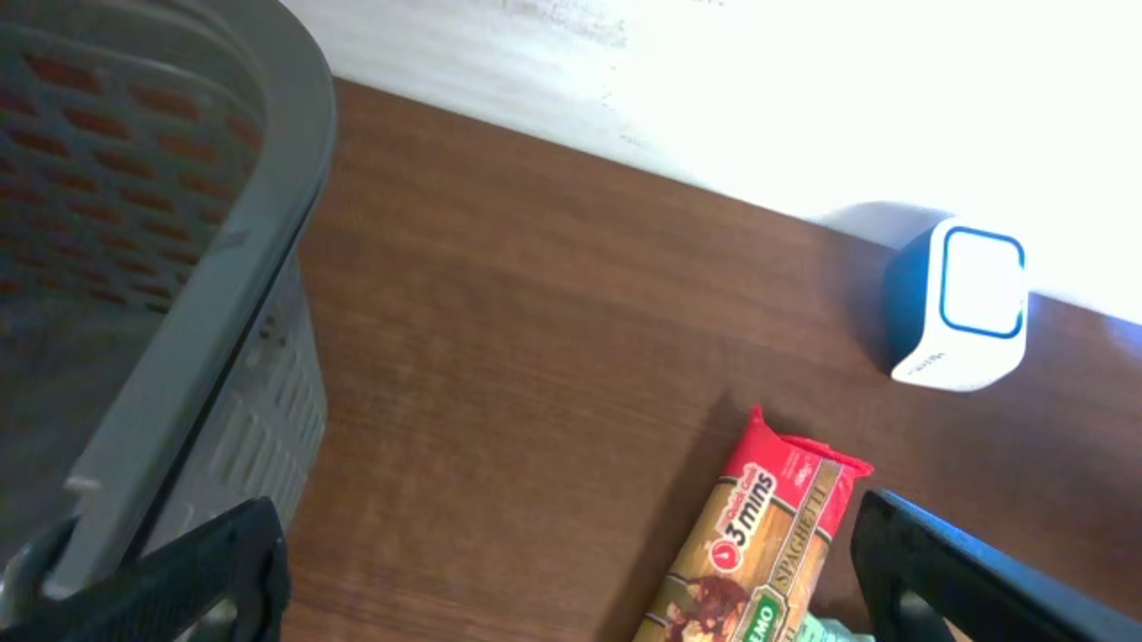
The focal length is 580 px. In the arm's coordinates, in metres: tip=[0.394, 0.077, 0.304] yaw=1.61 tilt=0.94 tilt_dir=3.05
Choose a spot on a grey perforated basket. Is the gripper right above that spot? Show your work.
Grey perforated basket: pixel (168, 113)
Going straight down, the gripper lands at: (486, 596)
Offset right in the picture: about -0.147 m
Offset up in the picture: about 0.163 m
Picture right, in the arm's axes = (cos(yaw), sin(yaw)) = (cos(1.61), sin(1.61)) = (-0.039, 0.999)
Picture up, in the arm's axes = (-sin(yaw), cos(yaw)) = (-0.999, -0.039)
Move = offset right * picture right + offset up * picture up = -0.147 * (-0.039, 0.999) + 0.163 * (-0.999, -0.039) = (-0.157, -0.153) m
New position = tip + move = (0.394, 0.077) + (-0.157, -0.153) = (0.237, -0.076) m
Length of the move = sqrt((-0.157)^2 + (-0.153)^2) = 0.219 m
Lined up (within 0.02 m)? 0.219 >= 0.02, so no
